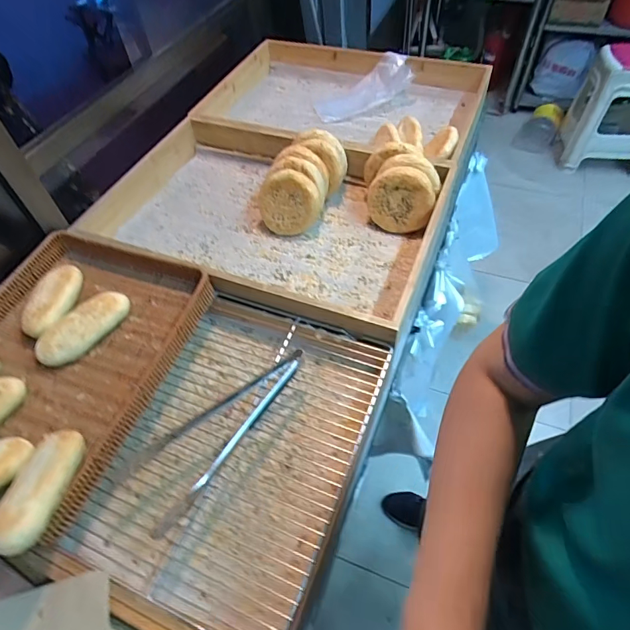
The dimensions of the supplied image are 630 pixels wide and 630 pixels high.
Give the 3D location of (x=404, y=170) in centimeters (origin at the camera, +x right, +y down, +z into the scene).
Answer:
(15.8, -25.5, 76.9)

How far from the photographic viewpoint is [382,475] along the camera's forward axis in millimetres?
1337

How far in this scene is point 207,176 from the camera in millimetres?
1012

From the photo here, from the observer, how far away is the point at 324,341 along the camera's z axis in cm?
64.8

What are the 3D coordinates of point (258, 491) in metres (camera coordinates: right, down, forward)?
(-0.074, 0.232, 0.573)

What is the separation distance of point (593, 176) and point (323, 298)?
6.716ft

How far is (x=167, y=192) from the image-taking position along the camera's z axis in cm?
96.4

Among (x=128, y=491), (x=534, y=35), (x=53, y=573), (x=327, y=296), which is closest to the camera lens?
(x=53, y=573)

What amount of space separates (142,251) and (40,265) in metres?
0.18

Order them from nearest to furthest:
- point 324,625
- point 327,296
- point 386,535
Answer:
point 327,296 < point 324,625 < point 386,535

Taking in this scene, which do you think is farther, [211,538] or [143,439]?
[143,439]

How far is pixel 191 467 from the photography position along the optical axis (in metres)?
0.59

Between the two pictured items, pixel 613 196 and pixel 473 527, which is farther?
pixel 613 196

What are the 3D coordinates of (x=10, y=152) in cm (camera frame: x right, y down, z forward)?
(-46.1, -24.6, 65.7)

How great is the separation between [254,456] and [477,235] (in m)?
0.97

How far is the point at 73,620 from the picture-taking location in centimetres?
46.4

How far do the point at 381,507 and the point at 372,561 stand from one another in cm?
14.6

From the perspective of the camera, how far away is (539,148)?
7.534 feet

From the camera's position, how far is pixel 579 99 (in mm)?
2259

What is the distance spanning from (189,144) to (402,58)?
1.984 ft

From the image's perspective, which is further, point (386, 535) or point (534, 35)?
point (534, 35)

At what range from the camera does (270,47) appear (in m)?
1.32

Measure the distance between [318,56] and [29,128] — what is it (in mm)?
799
